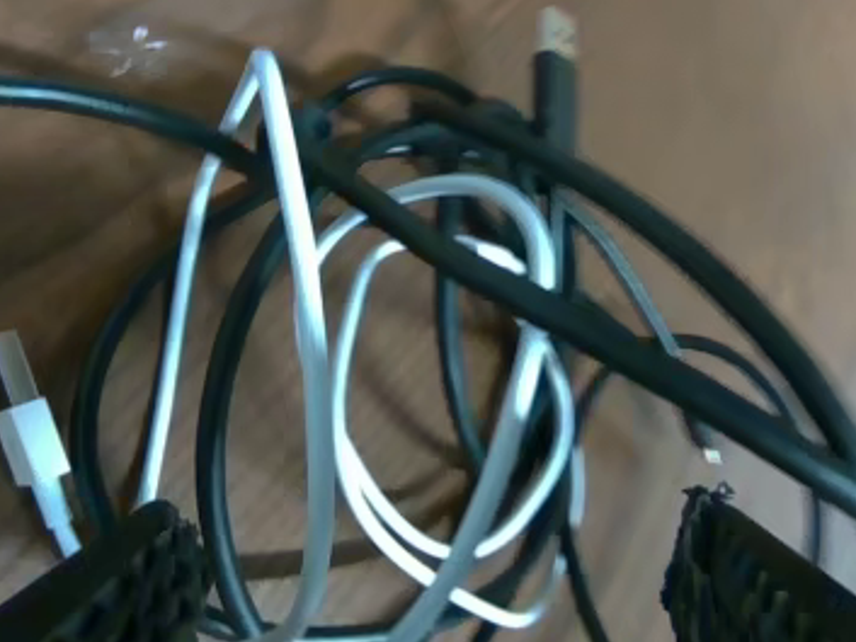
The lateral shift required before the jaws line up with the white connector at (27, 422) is 3 in left.
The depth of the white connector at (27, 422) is 5 in.
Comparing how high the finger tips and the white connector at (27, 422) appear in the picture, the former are lower.
